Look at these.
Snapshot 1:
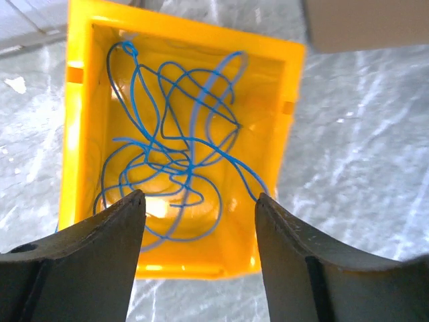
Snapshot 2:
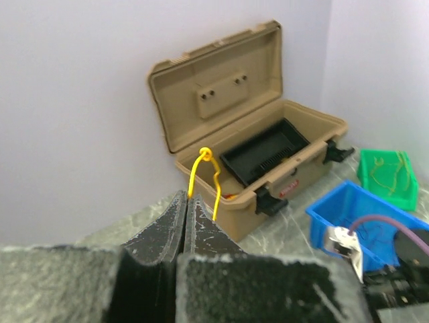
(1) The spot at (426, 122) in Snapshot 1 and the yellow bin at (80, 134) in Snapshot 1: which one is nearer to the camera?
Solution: Pretty sure it's the yellow bin at (80, 134) in Snapshot 1.
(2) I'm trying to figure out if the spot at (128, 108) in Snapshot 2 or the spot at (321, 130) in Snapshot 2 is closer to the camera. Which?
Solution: The spot at (128, 108) in Snapshot 2 is the nearer one.
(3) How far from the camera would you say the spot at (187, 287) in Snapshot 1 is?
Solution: Looks like 0.267 m.
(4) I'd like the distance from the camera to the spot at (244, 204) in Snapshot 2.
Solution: I'd estimate 0.633 m.
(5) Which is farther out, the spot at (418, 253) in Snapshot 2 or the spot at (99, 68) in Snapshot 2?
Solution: I'd go with the spot at (99, 68) in Snapshot 2.
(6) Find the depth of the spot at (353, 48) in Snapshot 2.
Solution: It's 0.911 m away.
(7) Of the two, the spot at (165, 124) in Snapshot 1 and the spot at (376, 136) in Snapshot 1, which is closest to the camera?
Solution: The spot at (165, 124) in Snapshot 1 is closer.
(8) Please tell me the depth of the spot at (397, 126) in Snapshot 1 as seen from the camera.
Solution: 0.279 m.
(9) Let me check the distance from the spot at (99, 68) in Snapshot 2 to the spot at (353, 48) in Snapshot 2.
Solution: About 0.752 m apart.
